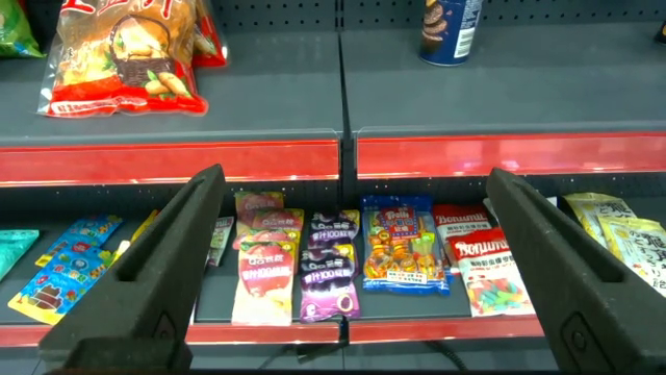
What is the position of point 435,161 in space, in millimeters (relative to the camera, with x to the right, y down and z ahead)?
(102, -34, 337)

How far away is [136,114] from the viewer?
37.4 cm

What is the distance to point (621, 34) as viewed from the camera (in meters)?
0.51

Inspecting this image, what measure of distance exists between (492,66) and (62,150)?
1.644 ft

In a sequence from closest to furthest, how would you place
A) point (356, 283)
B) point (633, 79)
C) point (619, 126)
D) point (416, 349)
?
point (619, 126)
point (633, 79)
point (356, 283)
point (416, 349)

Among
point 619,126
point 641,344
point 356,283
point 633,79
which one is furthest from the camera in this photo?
point 356,283

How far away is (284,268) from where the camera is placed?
2.204 feet

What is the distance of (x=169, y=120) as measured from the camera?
35.9cm

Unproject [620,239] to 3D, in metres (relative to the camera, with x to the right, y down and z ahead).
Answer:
(0.603, 0.087, 0.711)

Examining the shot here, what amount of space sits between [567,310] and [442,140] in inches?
10.15

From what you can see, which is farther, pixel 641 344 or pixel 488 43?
pixel 488 43

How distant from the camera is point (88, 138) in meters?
0.34

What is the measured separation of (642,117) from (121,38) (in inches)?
21.27

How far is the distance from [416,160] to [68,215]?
2.929 feet

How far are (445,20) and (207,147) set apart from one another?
1.035 ft

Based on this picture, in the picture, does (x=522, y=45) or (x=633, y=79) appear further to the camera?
(x=522, y=45)

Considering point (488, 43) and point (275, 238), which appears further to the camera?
point (275, 238)

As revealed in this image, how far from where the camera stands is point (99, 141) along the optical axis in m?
0.34

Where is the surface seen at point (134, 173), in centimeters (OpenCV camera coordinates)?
(-20.3, -2.4, 34.9)

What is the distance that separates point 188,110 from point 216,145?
7.4 cm

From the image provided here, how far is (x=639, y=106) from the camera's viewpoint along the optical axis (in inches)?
13.89

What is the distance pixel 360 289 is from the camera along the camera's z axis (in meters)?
0.66

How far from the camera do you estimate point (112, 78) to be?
1.189 ft
